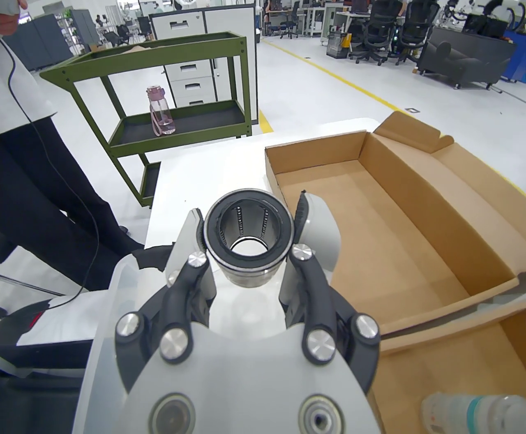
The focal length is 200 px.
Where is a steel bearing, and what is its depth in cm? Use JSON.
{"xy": [248, 269], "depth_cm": 9.7}
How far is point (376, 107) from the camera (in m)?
1.78
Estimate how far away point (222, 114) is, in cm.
105.7
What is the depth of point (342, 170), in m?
0.40
